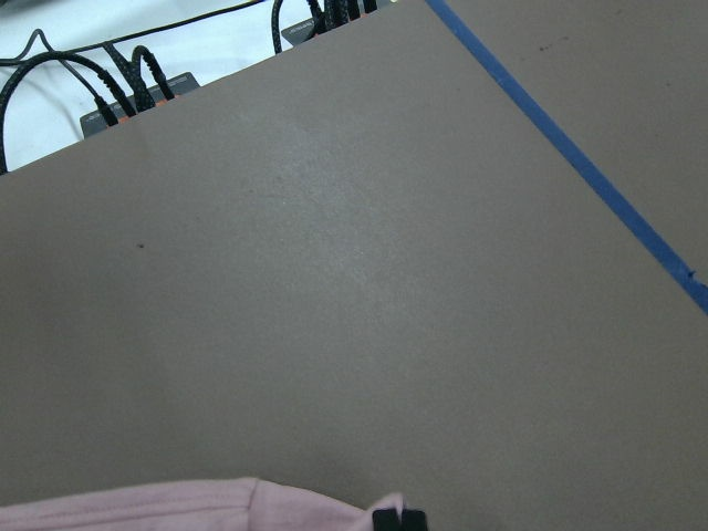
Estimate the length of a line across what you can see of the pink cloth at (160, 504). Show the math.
True span ≈ 15.7 cm
Endpoints: (10, 504), (406, 504)
Span in pixels = 406 − 10 = 396 px
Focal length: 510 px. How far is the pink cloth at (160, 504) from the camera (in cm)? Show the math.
Distance = focal length × true span ÷ span in pixels = 510 × 15.7 ÷ 396 = 20.2 cm
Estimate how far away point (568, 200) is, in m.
0.257
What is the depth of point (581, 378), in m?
0.219
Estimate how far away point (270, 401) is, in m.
0.217
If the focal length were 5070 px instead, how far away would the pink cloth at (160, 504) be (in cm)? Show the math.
Distance = focal length × true span ÷ span in pixels = 5070 × 15.7 ÷ 396 = 201.0 cm
